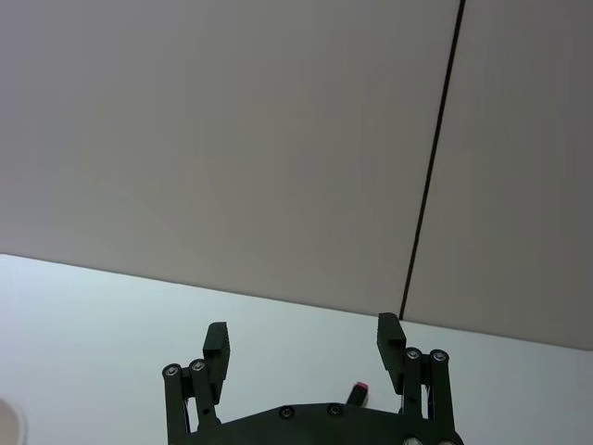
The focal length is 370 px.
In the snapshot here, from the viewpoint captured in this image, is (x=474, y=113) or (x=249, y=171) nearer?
(x=474, y=113)

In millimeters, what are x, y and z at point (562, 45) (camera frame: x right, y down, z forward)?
(199, -131, 267)

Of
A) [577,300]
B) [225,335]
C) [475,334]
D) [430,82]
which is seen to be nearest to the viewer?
[225,335]

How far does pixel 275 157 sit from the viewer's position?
0.362 metres

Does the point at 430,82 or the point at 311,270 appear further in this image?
the point at 311,270

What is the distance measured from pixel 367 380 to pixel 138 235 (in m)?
0.314

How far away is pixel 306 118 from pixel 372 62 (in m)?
0.074

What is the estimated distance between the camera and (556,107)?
11.21 inches

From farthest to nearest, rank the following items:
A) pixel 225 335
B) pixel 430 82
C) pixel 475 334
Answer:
pixel 475 334 → pixel 430 82 → pixel 225 335

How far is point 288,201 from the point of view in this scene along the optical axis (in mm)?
381

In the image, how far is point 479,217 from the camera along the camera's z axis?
0.338 m

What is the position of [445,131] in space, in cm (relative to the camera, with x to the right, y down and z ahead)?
(13.1, -7.9, 31.3)

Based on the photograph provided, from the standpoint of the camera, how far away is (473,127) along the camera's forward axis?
306 mm

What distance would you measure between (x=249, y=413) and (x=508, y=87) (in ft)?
1.133

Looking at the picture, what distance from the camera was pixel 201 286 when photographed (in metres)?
0.461

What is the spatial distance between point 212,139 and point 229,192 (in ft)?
0.190

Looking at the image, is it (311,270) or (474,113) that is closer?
(474,113)

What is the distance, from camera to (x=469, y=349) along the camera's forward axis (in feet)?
1.224

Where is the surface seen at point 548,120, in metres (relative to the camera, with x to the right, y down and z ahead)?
(0.205, -0.082, 0.290)

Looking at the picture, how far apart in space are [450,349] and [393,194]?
173 mm

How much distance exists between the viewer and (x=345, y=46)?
30.4 cm

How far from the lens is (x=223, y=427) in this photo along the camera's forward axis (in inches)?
4.35

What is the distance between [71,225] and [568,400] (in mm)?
580
